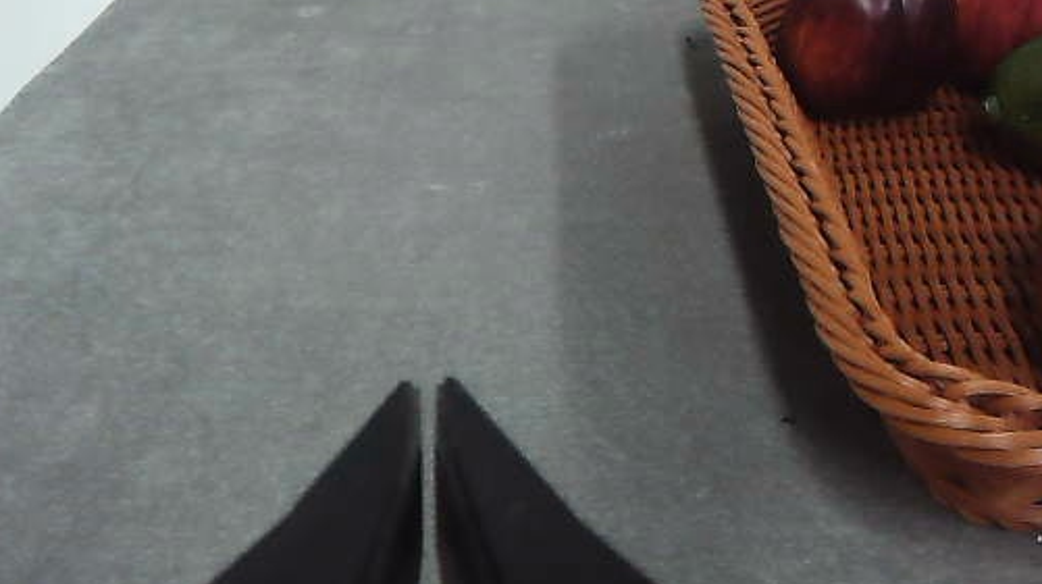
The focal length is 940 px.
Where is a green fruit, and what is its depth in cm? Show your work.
Location: (1030, 102)
Endpoints: (1031, 42), (1031, 161)
Size in the image = 161 − 42 = 119 px
Real size ≈ 4.0 cm
Distance = focal length × real size / size in the image = 940 × 4.0 / 119 = 31.6 cm
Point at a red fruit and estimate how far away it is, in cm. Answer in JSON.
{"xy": [868, 15], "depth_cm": 33.9}
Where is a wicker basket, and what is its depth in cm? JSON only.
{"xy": [905, 221], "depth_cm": 31.5}
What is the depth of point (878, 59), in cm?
34.2
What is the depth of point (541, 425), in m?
0.270
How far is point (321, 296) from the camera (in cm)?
32.8
